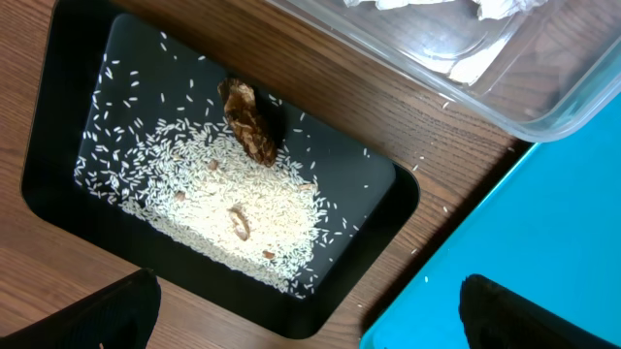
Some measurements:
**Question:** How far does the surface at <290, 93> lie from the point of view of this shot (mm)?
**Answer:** Roughly 243 mm.

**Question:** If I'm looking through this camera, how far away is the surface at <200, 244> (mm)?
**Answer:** I'd say 300 mm.

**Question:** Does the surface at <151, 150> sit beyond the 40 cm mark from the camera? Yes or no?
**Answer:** No

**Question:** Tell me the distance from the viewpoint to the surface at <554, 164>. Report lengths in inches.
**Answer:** Approximately 9.4 in.

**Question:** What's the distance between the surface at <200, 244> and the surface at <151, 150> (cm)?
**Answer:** ~9.8 cm

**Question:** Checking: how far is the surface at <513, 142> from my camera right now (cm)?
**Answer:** Estimated at 23.9 cm.

